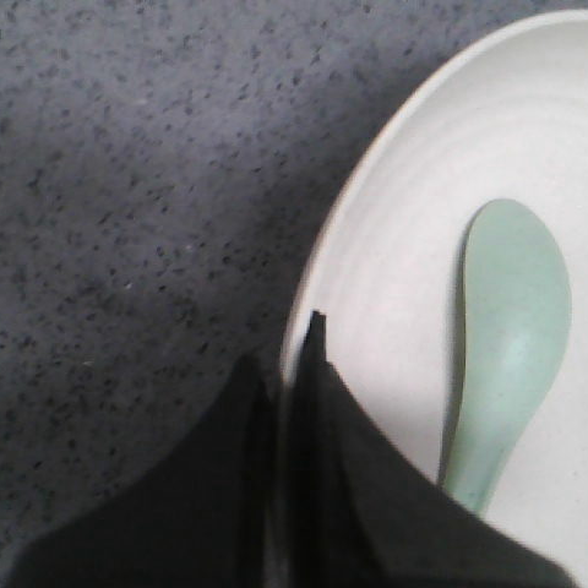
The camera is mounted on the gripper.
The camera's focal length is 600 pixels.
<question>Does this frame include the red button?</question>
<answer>No.</answer>
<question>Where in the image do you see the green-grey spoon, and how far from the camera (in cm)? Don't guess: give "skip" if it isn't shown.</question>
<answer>(507, 344), 18.6 centimetres</answer>
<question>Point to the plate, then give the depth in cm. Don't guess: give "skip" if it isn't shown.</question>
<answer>(413, 245), 17.4 centimetres</answer>
